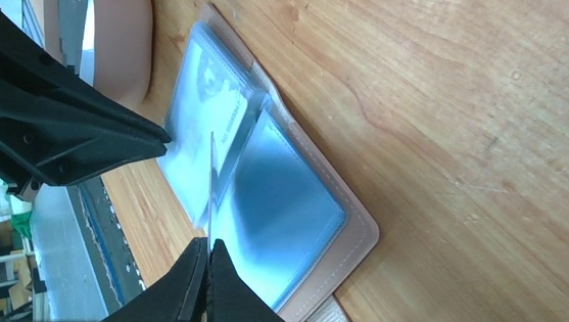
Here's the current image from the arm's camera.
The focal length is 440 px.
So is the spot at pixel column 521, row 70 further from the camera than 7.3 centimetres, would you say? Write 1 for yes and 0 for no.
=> 1
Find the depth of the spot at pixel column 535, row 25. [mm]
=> The distance between the lens and the spot at pixel column 535, row 25 is 117 millimetres.
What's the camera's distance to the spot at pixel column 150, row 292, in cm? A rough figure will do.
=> From where the picture was taken, the spot at pixel column 150, row 292 is about 9 centimetres away.
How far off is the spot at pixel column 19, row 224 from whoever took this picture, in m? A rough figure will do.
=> The spot at pixel column 19, row 224 is at a depth of 1.01 metres.
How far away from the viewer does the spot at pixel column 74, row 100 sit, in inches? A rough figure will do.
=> In this image, the depth of the spot at pixel column 74, row 100 is roughly 9 inches.
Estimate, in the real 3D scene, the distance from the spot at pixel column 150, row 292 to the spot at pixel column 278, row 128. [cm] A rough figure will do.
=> In the real scene, the spot at pixel column 150, row 292 and the spot at pixel column 278, row 128 are separated by 10 centimetres, point to point.
